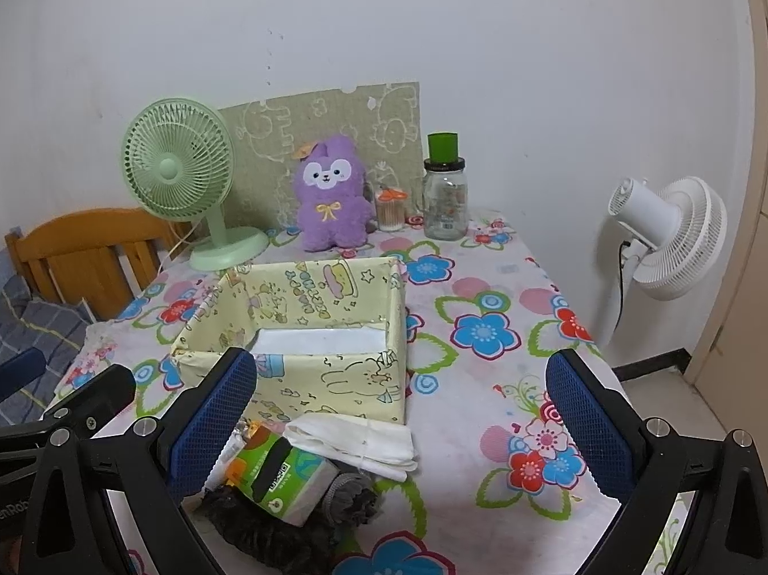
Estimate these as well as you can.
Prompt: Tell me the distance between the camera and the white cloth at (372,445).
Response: 20.6cm

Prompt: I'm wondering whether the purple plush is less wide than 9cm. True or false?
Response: false

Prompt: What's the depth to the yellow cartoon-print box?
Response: 39.5cm

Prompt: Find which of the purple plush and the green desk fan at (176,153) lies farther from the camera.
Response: the purple plush

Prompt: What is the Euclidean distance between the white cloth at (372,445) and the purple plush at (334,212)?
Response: 45.3cm

